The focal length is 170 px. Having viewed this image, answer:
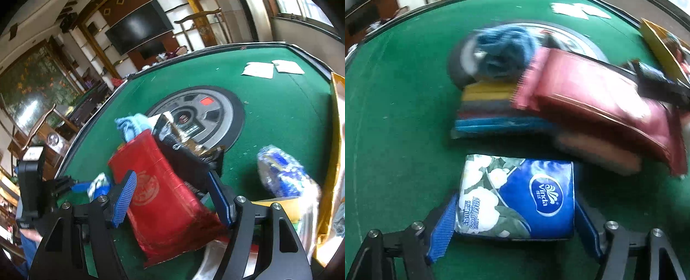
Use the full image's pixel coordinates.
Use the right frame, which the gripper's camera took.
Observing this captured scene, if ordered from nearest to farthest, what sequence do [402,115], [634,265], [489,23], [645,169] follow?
[634,265] < [645,169] < [402,115] < [489,23]

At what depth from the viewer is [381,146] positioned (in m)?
0.130

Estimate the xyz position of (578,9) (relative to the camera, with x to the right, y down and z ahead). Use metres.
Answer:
(0.153, -0.329, 0.313)

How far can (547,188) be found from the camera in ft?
0.293

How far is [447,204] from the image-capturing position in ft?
0.264

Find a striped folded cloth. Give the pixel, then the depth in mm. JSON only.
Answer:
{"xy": [486, 110], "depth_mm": 120}

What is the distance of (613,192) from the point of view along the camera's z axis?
0.115m

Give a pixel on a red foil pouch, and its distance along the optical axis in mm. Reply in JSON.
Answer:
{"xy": [596, 103], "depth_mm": 96}

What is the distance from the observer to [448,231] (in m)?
0.073

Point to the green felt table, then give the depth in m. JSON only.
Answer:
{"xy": [379, 125], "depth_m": 0.142}

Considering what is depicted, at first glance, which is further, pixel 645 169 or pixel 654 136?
pixel 645 169

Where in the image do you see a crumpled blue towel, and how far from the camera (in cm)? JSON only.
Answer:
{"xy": [503, 53], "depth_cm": 11.6}

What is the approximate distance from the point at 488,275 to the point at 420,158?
0.348ft

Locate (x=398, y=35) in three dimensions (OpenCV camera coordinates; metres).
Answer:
(-0.267, -0.241, 0.260)

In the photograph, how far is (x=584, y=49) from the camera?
20.8cm

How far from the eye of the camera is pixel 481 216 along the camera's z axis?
8.2 cm

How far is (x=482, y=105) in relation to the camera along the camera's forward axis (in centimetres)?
12.3

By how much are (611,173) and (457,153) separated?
126 mm

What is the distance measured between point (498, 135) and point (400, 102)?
0.124 meters

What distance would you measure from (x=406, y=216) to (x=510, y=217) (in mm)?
87

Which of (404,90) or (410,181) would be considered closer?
(410,181)
